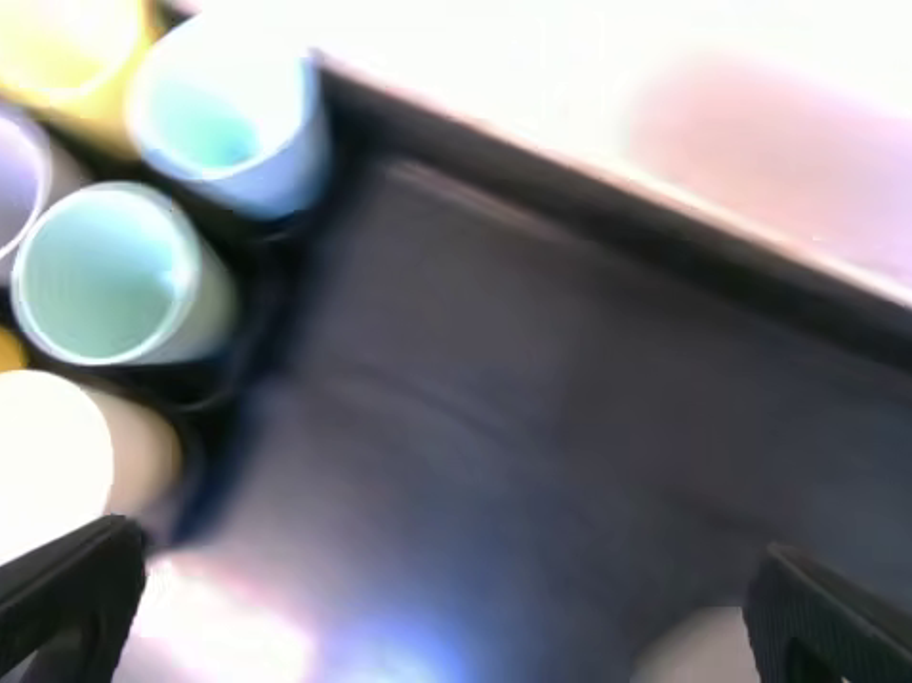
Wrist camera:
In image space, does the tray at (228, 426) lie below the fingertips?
no
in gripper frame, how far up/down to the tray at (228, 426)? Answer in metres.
0.118 meters down
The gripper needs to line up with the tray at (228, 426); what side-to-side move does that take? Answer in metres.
0.118 meters left
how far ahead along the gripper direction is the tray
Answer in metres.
0.200 meters
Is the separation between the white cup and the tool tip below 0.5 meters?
yes
